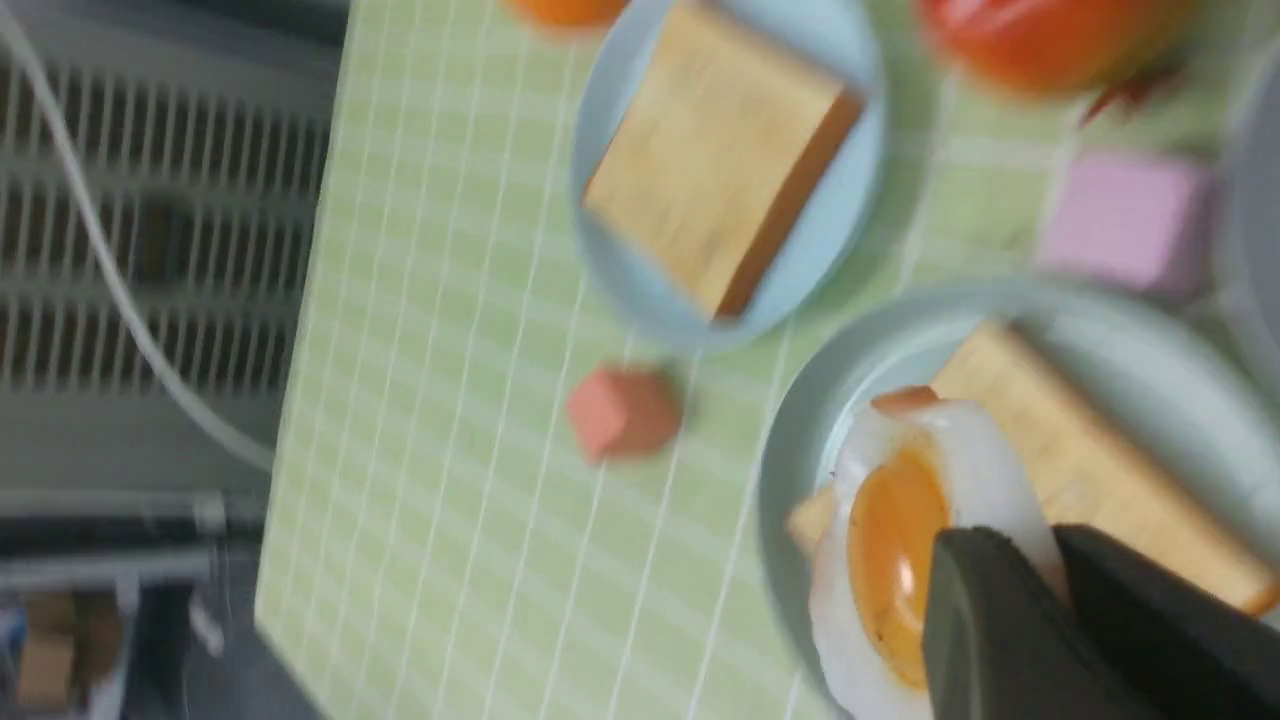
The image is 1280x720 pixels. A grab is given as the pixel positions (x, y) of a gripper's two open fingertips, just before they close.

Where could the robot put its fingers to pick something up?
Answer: [[602, 356], [668, 484]]

